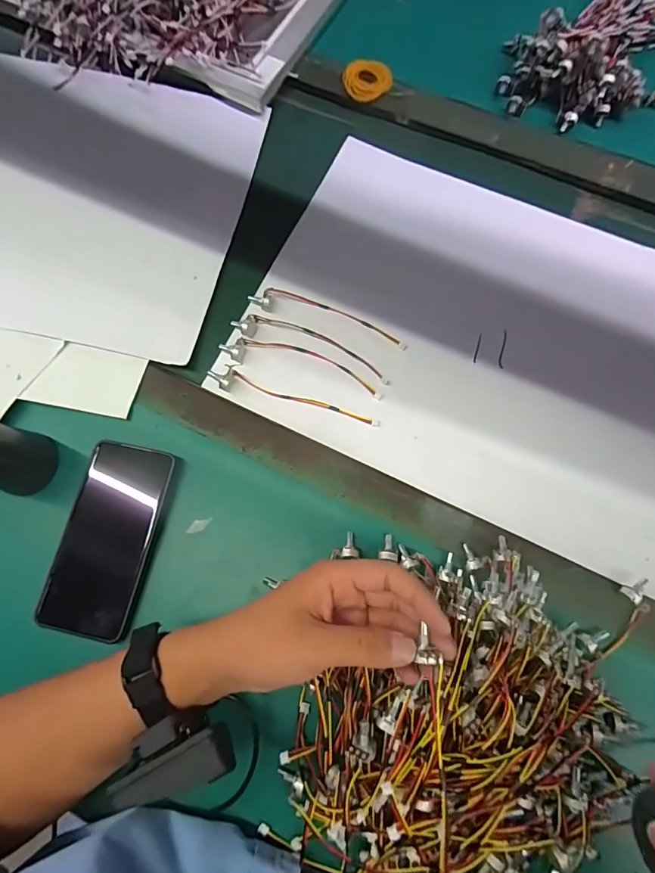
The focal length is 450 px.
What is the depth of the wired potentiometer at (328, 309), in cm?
47.4
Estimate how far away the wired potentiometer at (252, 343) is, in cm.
45.9
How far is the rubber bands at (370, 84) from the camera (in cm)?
55.6
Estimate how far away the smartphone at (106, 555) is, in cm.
39.8
